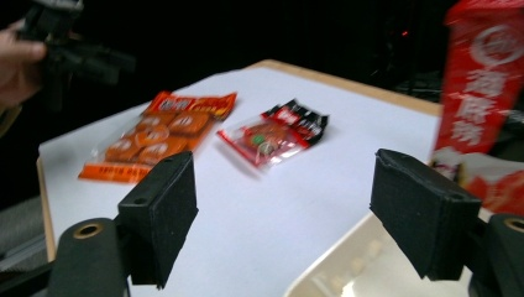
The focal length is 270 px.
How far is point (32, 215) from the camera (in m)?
1.301
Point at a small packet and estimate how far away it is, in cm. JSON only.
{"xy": [272, 136], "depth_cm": 39.0}
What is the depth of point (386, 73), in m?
1.804
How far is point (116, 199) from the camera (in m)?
0.357
